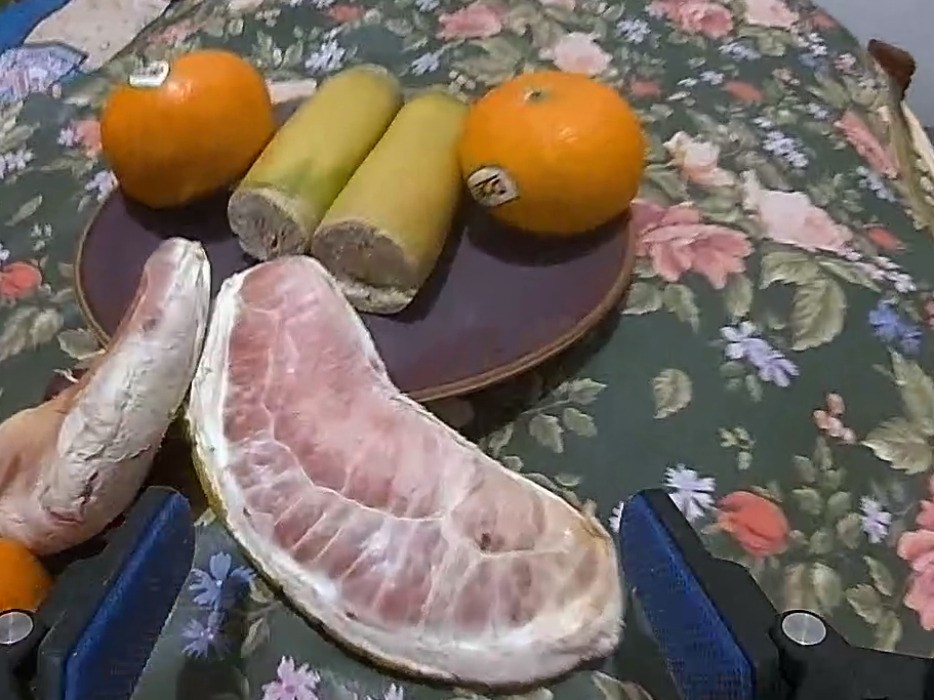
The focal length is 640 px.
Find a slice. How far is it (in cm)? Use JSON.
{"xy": [401, 538], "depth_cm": 12.0}
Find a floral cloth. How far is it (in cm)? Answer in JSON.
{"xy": [806, 363], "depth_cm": 18.1}
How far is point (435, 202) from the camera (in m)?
0.19
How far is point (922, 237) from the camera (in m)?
0.24
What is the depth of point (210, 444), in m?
0.13
